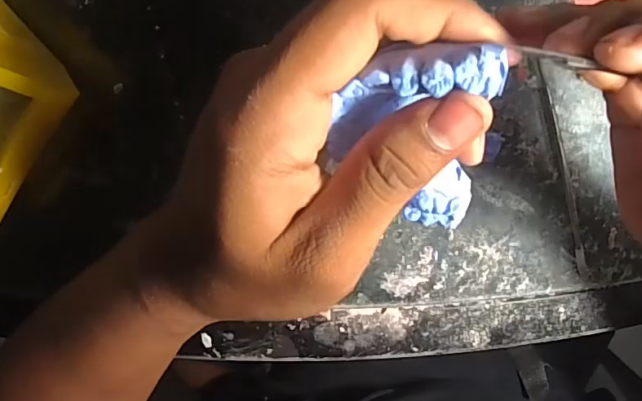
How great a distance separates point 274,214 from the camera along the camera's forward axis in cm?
13.7

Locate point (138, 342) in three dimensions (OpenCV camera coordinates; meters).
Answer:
(-0.076, 0.059, 0.192)

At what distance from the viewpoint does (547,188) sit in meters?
0.28

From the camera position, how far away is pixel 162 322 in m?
0.18

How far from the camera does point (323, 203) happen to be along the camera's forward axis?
0.14m

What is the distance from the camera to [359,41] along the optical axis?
0.12 m

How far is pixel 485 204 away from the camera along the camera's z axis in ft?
0.92

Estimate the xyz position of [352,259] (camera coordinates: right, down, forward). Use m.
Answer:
(0.009, 0.017, 0.143)

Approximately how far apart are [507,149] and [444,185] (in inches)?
5.20

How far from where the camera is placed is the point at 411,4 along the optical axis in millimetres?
117

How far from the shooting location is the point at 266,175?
0.13 metres

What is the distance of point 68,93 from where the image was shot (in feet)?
0.80

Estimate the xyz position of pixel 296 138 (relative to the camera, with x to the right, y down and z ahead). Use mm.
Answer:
(-6, -16, 128)
